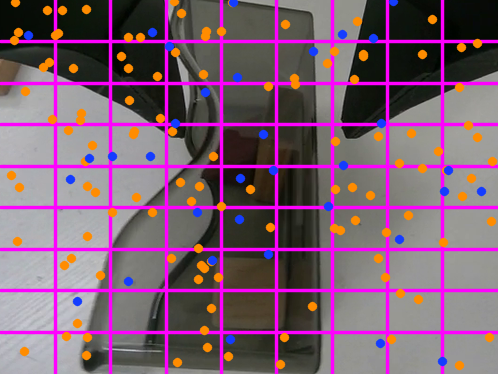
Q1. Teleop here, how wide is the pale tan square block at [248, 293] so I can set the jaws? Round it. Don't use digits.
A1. Three centimetres

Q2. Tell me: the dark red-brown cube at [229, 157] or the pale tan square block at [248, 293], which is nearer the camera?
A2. The pale tan square block

